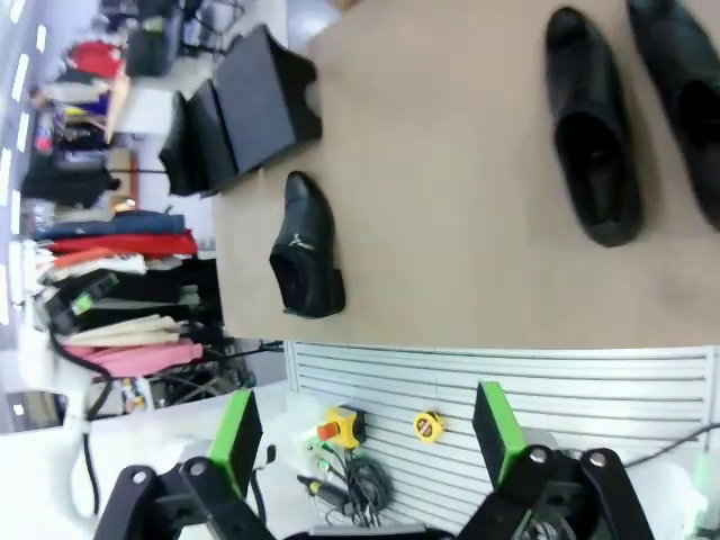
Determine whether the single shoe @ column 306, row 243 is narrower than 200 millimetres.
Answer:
Yes
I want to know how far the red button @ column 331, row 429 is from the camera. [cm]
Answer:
The z-distance from the camera to the red button @ column 331, row 429 is 86.6 centimetres.
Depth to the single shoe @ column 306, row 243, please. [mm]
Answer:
The depth of the single shoe @ column 306, row 243 is 662 millimetres.
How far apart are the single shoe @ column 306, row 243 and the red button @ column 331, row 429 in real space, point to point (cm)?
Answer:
The distance of the single shoe @ column 306, row 243 from the red button @ column 331, row 429 is about 44.3 centimetres.
